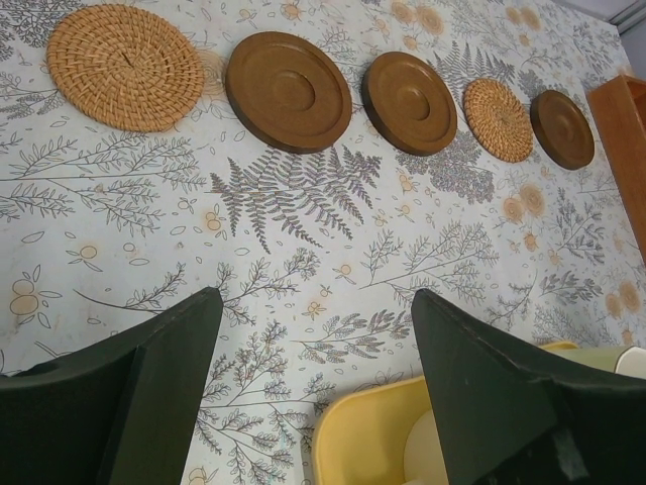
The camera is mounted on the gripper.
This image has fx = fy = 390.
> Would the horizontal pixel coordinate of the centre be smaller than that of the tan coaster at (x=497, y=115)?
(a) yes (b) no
(a) yes
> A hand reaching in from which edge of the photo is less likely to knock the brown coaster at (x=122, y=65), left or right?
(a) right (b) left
(a) right
